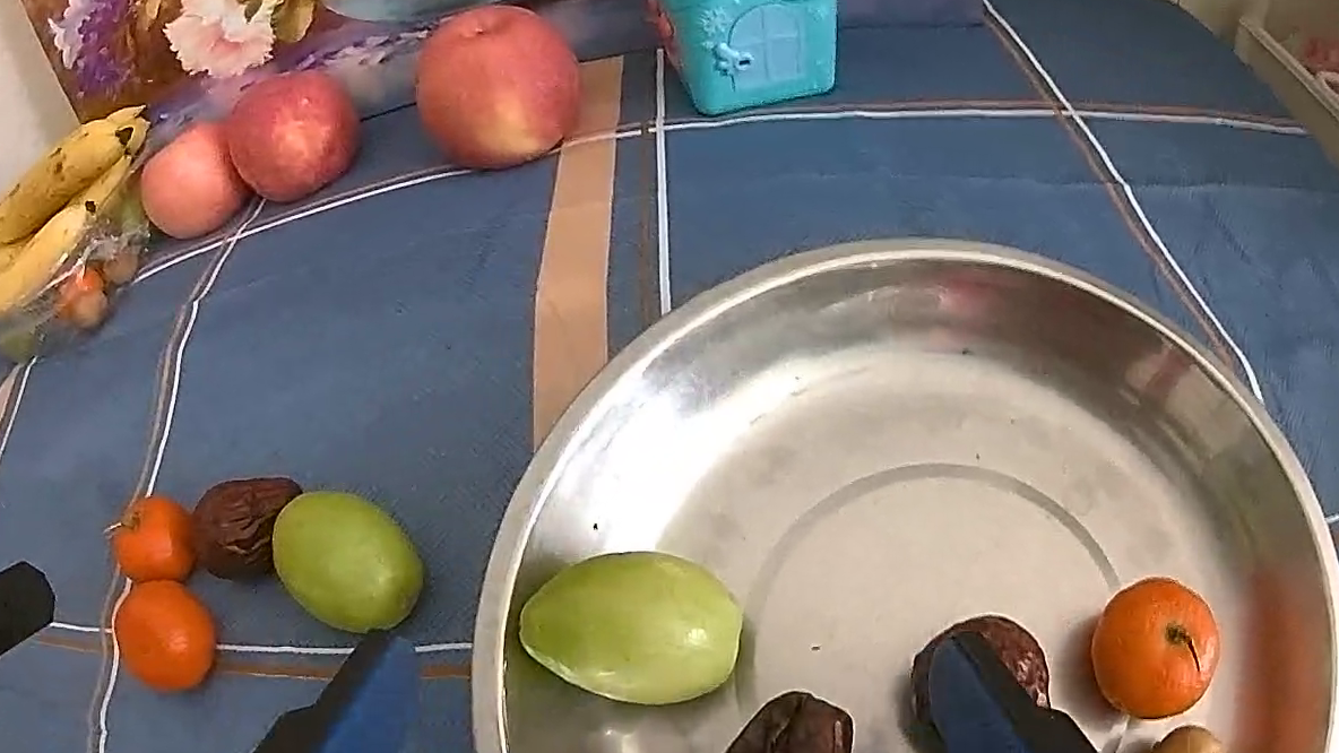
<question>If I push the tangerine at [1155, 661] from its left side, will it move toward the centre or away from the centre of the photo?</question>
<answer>away from the centre</answer>
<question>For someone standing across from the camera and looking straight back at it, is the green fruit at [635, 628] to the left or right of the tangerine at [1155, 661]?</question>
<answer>right</answer>
